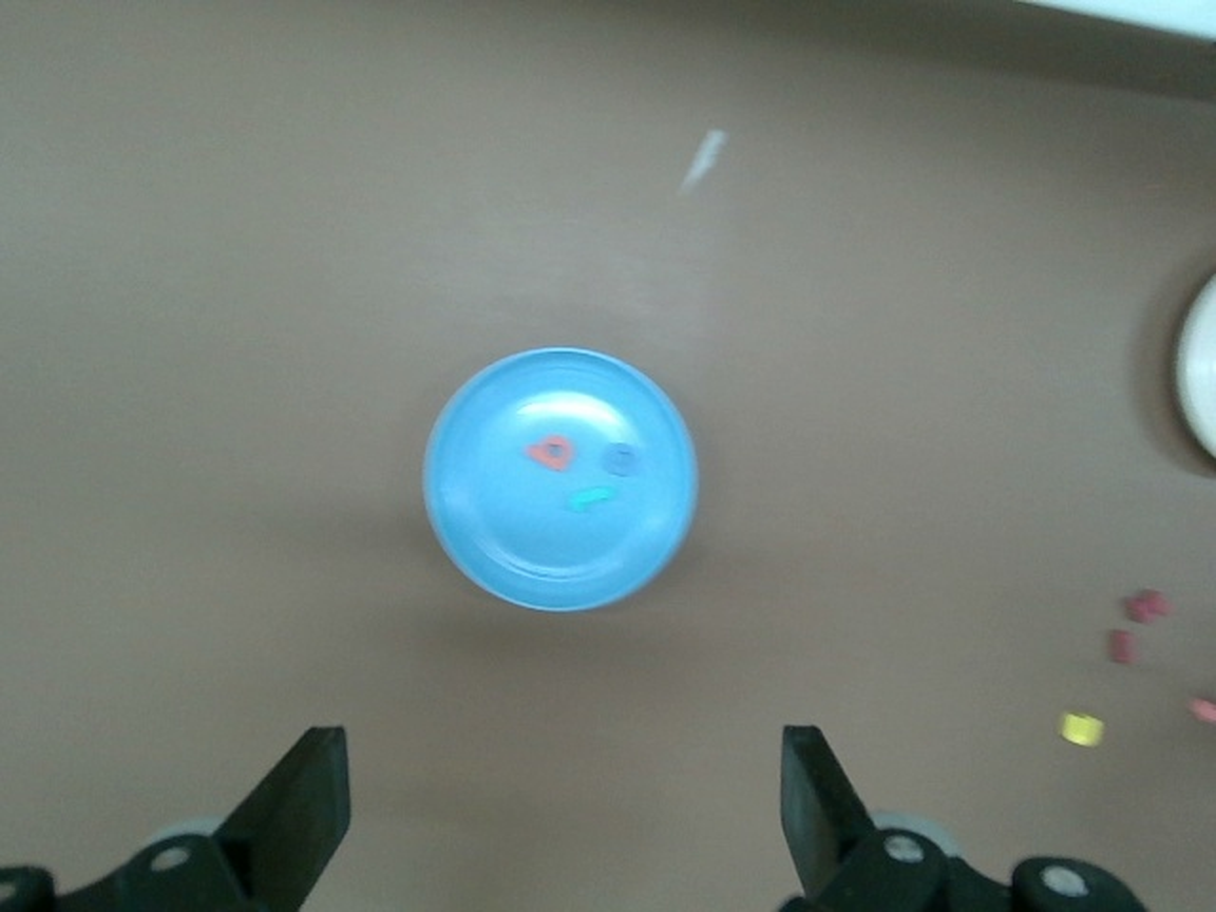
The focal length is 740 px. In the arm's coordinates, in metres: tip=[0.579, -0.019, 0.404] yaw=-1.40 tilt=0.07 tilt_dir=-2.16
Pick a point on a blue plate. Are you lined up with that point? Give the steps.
Blue plate: at (559, 475)
Where the gripper would land: (574, 475)
Error right in the image ~ -0.011 m
Error up in the image ~ 0.000 m
Image right, in the arm's axes = (cos(yaw), sin(yaw)) = (cos(-1.40), sin(-1.40)) = (0.170, -0.985)
Image up, in the arm's axes = (-sin(yaw), cos(yaw)) = (0.985, 0.170)
Move = error right * image right + error up * image up = -0.011 * (0.170, -0.985) + 0.000 * (0.985, 0.170) = (-0.002, 0.011) m
Target = tip + move = (0.579, -0.019) + (-0.002, 0.011) = (0.577, -0.008) m
Distance to move = sqrt((-0.002)**2 + 0.011**2) = 0.011 m
Lined up (within 0.02 m)? 0.011 < 0.02, so yes
